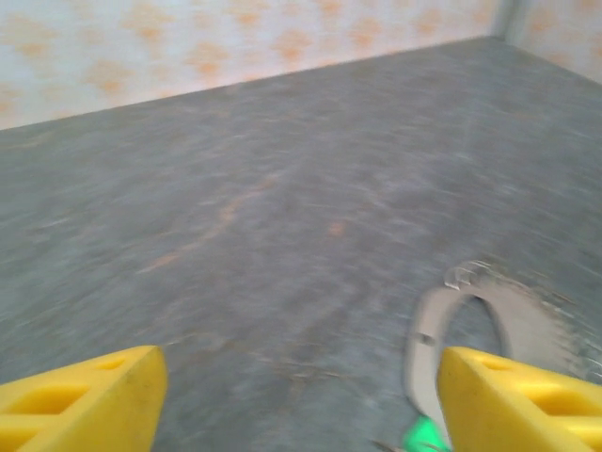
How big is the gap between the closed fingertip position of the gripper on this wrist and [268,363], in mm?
194

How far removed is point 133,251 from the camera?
0.345 metres

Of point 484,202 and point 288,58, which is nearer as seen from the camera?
point 484,202

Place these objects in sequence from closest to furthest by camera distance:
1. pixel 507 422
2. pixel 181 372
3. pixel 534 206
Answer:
pixel 507 422
pixel 181 372
pixel 534 206

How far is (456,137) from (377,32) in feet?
0.974

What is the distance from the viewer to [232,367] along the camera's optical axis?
0.889ft

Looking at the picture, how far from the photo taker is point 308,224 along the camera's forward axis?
14.69 inches

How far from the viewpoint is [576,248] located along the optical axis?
0.356m

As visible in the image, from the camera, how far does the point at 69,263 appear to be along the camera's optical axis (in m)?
0.335

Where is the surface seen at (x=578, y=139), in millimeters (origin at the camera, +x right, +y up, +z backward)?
(375, 116, -487)

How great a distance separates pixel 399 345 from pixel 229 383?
0.130 m

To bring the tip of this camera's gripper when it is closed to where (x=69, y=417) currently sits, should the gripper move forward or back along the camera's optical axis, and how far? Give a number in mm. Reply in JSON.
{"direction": "back", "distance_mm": 33}

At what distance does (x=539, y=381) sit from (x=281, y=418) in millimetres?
210

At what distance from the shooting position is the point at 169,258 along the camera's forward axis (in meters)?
0.341

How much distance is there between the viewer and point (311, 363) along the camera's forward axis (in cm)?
27.4

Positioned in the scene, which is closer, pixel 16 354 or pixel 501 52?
pixel 16 354

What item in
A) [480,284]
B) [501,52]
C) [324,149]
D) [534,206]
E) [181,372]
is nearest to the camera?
[181,372]

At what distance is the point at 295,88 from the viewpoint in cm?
57.8

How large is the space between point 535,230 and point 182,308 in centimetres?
34.8

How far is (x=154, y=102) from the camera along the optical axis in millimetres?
542

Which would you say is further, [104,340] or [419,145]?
[419,145]

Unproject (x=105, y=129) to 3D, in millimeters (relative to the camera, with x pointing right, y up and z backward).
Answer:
(-254, 130, -490)

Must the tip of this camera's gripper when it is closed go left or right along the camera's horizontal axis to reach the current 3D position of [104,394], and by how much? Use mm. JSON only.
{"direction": "left", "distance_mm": 37}

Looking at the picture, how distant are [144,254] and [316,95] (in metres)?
0.358

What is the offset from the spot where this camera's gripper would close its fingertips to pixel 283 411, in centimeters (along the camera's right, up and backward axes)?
(-1.0, -9.1, -15.7)

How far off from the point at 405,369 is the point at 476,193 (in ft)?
0.759

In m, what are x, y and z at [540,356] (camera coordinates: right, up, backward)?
(0.186, -0.099, -0.280)
